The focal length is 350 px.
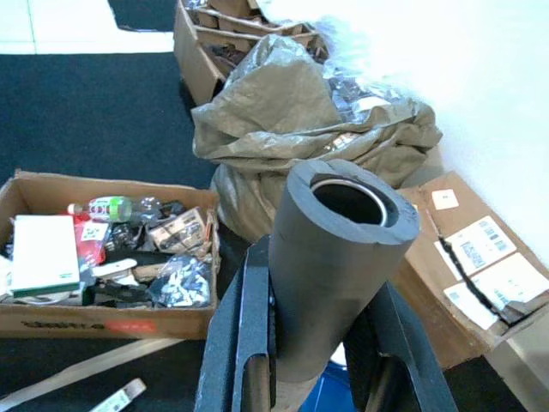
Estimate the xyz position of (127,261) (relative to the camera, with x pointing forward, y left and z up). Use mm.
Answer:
(771, 328, -133)

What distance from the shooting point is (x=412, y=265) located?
0.712 meters

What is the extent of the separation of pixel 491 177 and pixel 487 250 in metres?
0.179

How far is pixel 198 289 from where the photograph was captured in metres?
0.755

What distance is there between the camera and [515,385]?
0.893 metres

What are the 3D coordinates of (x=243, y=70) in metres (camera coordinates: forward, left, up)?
(0.877, 0.079, 0.331)

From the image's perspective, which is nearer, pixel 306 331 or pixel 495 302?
pixel 306 331

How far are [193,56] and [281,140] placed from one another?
619 millimetres

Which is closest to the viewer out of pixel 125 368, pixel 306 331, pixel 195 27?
pixel 306 331

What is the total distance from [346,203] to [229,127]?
72.4 centimetres

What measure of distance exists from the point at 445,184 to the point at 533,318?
0.352 m

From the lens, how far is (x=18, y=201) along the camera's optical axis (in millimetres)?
794

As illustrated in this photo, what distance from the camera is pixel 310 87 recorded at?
80.9cm

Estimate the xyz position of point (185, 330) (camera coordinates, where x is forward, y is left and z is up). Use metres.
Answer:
(0.758, 0.195, -0.284)

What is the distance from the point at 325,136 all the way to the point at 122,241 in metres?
0.524

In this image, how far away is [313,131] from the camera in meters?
0.772

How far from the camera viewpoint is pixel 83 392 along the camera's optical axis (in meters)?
0.700

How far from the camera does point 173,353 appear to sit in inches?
30.78

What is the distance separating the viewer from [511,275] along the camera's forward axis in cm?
77.6

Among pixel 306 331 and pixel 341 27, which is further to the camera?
pixel 341 27

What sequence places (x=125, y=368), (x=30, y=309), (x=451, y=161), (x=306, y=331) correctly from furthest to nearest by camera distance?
1. (x=451, y=161)
2. (x=125, y=368)
3. (x=30, y=309)
4. (x=306, y=331)

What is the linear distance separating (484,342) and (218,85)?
0.944 meters

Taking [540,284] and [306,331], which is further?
[540,284]
